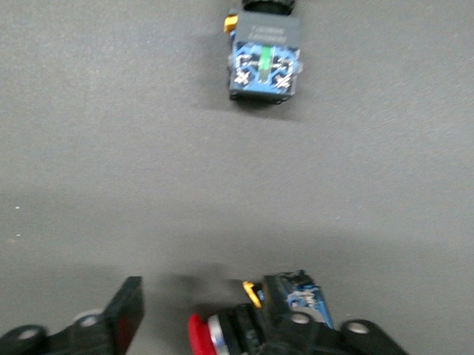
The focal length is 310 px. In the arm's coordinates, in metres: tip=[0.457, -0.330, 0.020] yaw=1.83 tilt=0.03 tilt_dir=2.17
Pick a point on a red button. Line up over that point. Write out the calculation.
Red button: at (203, 353)
Where the gripper would land: (205, 282)
Error right in the picture ≈ -0.001 m
Error up in the picture ≈ -0.028 m
Picture right, in the arm's axes = (cos(yaw), sin(yaw)) = (cos(1.83), sin(1.83)) = (-0.256, 0.967)
Picture up, in the arm's axes = (-sin(yaw), cos(yaw)) = (-0.967, -0.256)
Move = error right × picture right + error up × picture up = -0.001 × (-0.256, 0.967) + (-0.028) × (-0.967, -0.256) = (0.027, 0.006) m
Goal = tip + move = (0.457, -0.330) + (0.027, 0.006) = (0.484, -0.324) m
Length of the move = √(0.027² + 0.006²) = 0.028 m
Lined up already (within 0.02 m)? 0.028 ≥ 0.02, so no
